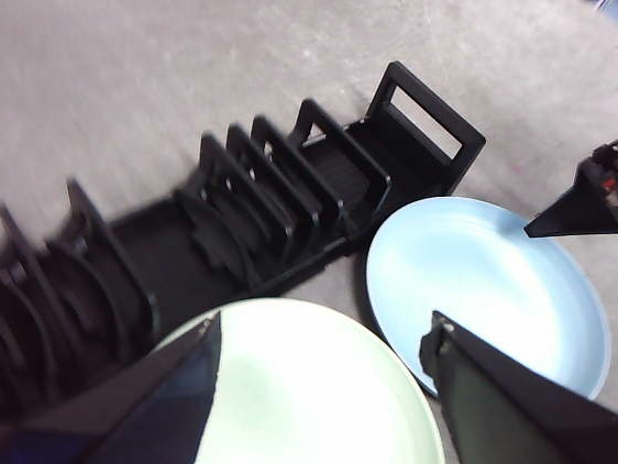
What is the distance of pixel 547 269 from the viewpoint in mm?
452

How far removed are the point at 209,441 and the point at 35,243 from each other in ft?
0.63

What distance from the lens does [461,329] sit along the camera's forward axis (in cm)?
11.9

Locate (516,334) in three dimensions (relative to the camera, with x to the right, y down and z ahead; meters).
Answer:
(0.169, 0.084, 0.405)

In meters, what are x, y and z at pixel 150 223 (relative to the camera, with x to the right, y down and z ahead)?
(-0.123, -0.006, 0.391)

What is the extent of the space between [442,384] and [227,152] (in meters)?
0.28

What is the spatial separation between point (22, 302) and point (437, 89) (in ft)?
1.55

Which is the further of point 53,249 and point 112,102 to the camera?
point 112,102

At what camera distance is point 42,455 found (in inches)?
2.49

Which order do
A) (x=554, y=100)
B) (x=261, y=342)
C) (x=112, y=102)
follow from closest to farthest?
(x=261, y=342) → (x=112, y=102) → (x=554, y=100)

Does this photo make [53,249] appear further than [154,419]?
Yes

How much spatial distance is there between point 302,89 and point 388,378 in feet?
1.06

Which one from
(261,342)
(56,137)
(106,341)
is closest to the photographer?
(106,341)

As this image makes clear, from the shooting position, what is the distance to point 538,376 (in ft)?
0.31

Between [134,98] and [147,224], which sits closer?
[147,224]

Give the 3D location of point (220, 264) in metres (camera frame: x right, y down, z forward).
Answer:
(-0.066, 0.024, 0.373)

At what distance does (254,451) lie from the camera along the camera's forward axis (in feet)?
1.05

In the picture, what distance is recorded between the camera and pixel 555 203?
421 millimetres

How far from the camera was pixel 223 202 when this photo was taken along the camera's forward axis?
392 mm

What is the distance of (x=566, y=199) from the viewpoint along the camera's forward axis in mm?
411

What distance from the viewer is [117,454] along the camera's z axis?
81mm

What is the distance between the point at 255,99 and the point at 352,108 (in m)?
0.10

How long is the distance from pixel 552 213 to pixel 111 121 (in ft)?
1.30
